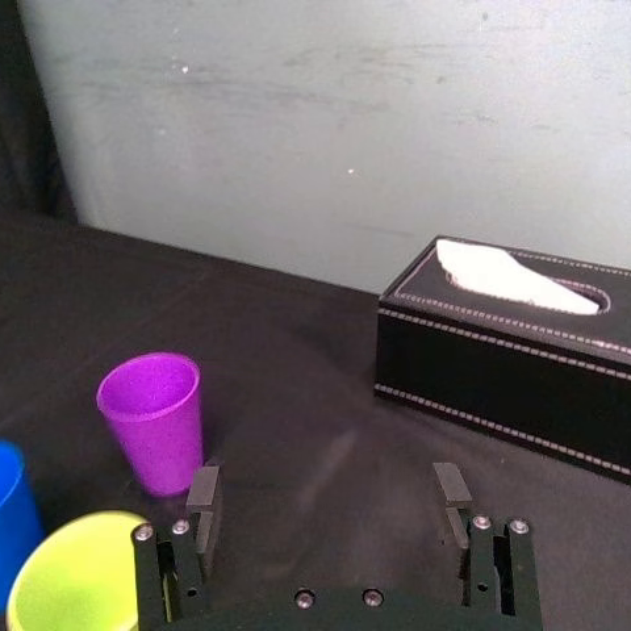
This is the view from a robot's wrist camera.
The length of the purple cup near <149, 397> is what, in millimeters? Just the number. 94
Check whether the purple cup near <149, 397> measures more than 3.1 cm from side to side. Yes.
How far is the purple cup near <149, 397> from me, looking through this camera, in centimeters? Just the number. 37.0
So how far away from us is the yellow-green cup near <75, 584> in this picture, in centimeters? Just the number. 24.1
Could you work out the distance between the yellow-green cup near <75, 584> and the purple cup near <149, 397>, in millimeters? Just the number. 146
